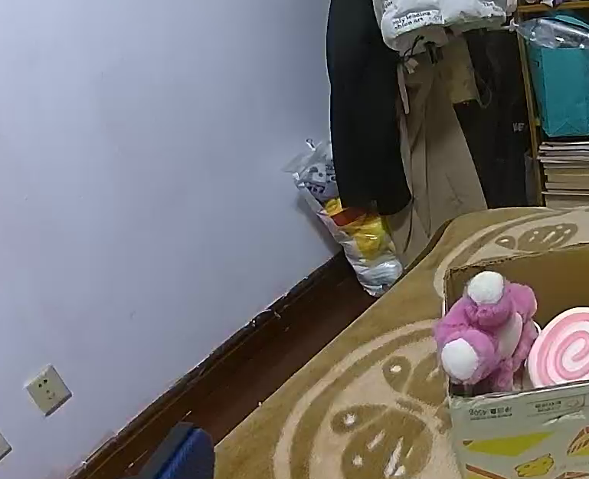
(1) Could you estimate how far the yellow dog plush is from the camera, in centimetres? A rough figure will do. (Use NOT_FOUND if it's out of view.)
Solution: NOT_FOUND
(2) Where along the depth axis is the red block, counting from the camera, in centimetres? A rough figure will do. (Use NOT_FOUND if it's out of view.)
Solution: NOT_FOUND
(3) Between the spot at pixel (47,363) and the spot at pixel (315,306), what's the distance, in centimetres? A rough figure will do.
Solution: 80
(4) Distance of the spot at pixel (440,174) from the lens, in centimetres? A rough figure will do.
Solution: 122
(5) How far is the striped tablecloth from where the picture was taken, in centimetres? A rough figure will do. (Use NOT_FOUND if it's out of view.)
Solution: NOT_FOUND
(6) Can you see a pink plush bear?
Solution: yes
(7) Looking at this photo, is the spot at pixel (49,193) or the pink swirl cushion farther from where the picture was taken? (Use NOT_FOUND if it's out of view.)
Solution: spot at pixel (49,193)
